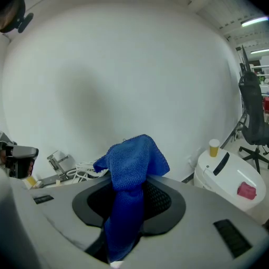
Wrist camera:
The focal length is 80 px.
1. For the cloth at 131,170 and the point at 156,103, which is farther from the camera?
the point at 156,103
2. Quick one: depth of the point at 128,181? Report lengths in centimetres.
8 centimetres
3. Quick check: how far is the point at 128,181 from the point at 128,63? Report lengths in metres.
0.69 metres
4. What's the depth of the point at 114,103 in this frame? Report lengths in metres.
0.51 metres
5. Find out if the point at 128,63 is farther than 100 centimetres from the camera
no
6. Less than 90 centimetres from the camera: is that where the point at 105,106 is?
yes
